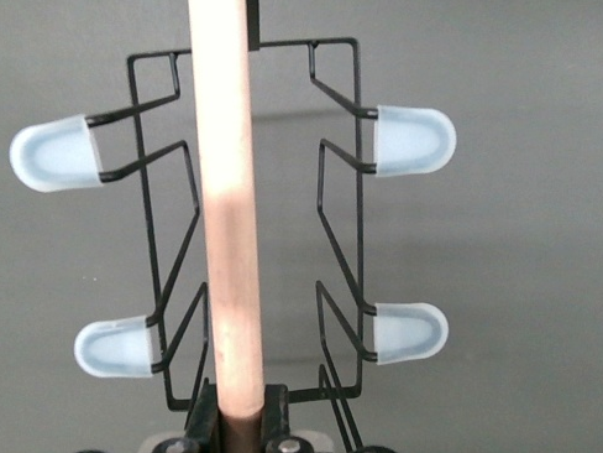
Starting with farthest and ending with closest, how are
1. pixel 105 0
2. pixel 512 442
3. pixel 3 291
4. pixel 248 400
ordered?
1. pixel 512 442
2. pixel 3 291
3. pixel 105 0
4. pixel 248 400

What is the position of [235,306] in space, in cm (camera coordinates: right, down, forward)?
(-1.9, 2.3, 13.5)

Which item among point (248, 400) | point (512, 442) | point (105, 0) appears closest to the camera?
point (248, 400)

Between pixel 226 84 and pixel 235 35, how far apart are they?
0.01m

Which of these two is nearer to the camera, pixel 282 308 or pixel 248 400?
pixel 248 400

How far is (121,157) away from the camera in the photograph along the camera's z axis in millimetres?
448

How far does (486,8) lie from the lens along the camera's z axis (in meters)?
0.44

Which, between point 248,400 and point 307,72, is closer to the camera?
point 248,400

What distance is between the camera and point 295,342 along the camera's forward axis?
0.49 meters

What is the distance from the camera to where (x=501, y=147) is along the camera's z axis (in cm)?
46.3

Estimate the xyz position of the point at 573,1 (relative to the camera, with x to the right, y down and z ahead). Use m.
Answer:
(0.239, -0.196, 0.442)

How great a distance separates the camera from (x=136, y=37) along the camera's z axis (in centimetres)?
42.9

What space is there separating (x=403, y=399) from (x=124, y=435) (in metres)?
0.31

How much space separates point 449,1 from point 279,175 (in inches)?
8.36

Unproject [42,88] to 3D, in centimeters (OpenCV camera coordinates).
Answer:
(-23.8, -12.7, 43.2)

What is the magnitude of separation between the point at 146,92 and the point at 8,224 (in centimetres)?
19.0

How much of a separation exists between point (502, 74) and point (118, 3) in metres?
0.35

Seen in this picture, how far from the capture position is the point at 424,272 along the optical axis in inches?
19.02

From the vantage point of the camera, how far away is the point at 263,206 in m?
0.46

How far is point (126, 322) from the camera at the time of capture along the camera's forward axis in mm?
148

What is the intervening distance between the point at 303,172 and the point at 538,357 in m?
0.31

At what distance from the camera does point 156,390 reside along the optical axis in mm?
494

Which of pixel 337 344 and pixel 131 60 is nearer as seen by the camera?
pixel 131 60
